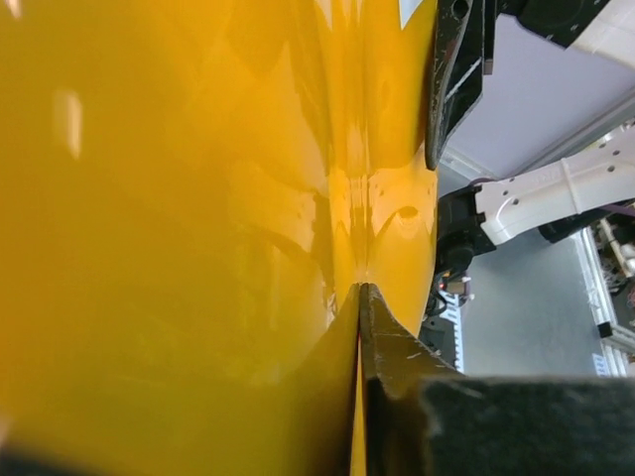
Question: Is the surface at (412, 26) less than 10 inches out from the lens? (yes/no)
Answer: Yes.

Question: Is the surface at (555, 141) less than 60 inches out from the lens? (yes/no)
Answer: Yes.

Question: Is the surface at (567, 202) less than 40 inches out from the lens? (yes/no)
Answer: Yes.

Question: Is the surface at (481, 314) less than 10 inches out from the lens? (yes/no)
Answer: No.

Question: Is the surface at (469, 31) less than 20 inches out from the lens? (yes/no)
Answer: Yes.

Question: Is the surface at (559, 316) less than 23 inches out from the lens? (yes/no)
Answer: No.

Question: The surface at (594, 307) is how far from the camera in inches?
Answer: 33.1

Question: Please estimate how far the surface at (481, 314) lies from the surface at (555, 141). Measure in inches.
Answer: 15.3

